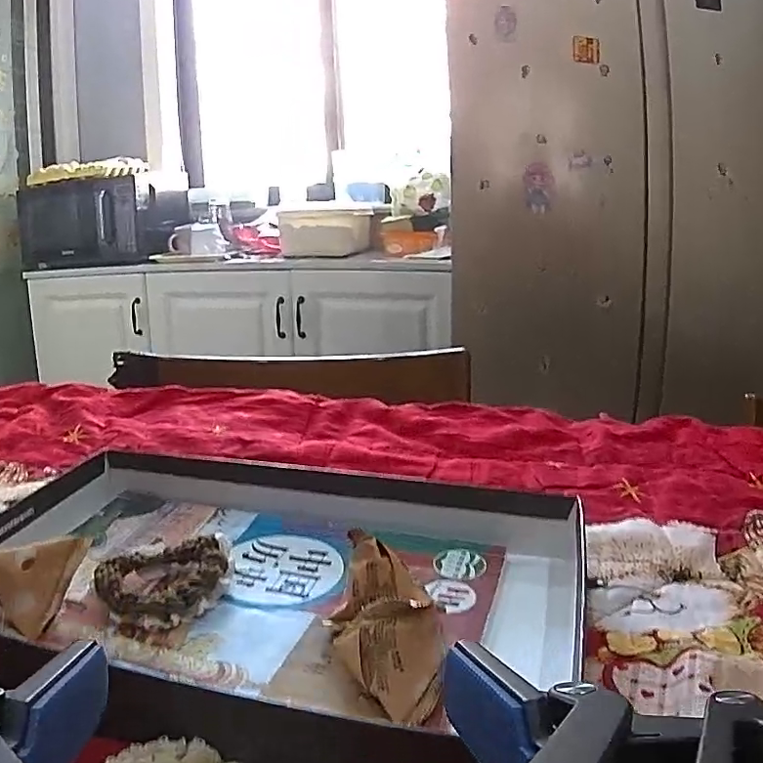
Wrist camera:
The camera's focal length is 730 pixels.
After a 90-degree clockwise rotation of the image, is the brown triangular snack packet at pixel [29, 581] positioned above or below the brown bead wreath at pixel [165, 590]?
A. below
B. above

B.

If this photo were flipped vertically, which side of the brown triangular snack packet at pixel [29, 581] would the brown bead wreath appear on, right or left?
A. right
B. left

A.

